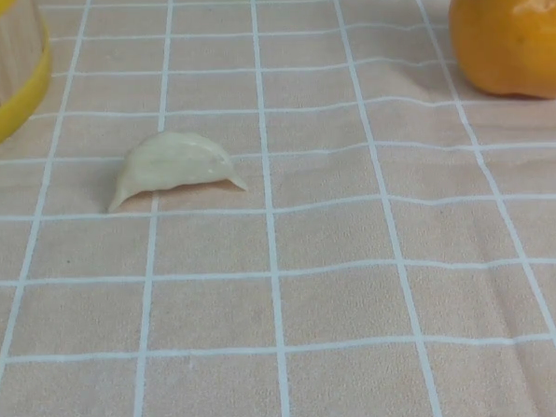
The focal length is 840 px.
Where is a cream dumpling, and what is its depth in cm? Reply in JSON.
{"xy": [174, 166], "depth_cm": 35.0}
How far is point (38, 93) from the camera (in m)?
0.417
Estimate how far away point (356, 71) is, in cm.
43.7
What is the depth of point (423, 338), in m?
0.298
